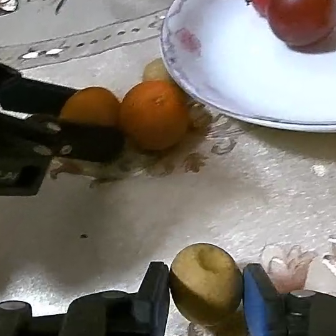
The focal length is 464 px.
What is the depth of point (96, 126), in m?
0.22
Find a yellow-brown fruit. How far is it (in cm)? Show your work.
Position in the image: (206, 292)
Opposite edges: (206, 243), (206, 327)
Apparent span = 327 - 243 = 84 px
Physical span ~ 2.6 cm
Distance = focal length * physical span / apparent span = 464 * 2.6 / 84 = 14.4 cm
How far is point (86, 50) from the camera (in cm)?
31.1
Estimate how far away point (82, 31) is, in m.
0.33
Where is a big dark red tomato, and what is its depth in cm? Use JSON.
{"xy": [303, 8], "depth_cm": 22.9}
